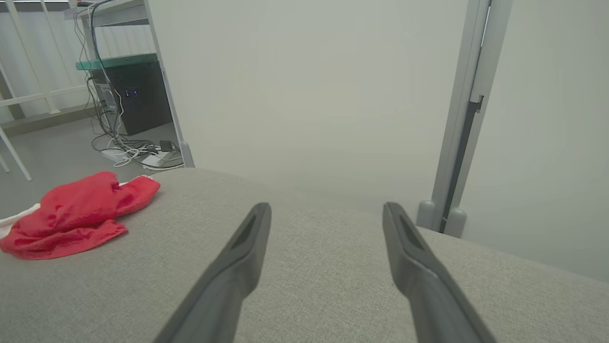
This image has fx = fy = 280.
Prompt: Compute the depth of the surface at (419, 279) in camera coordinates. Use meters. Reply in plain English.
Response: From the lens, the surface at (419, 279) is about 0.07m away.

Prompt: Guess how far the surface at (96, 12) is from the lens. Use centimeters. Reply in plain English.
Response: The range from the camera to the surface at (96, 12) is 139cm.

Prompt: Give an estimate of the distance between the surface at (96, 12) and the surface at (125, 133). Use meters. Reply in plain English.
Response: The distance of the surface at (96, 12) from the surface at (125, 133) is about 0.84m.

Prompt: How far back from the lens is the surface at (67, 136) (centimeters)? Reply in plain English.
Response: Seen from the camera, the surface at (67, 136) lies at a depth of 224cm.

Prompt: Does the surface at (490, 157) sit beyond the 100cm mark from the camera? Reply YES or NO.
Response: NO

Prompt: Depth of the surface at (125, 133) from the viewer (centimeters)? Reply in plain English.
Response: The distance from the camera to the surface at (125, 133) is 201cm.

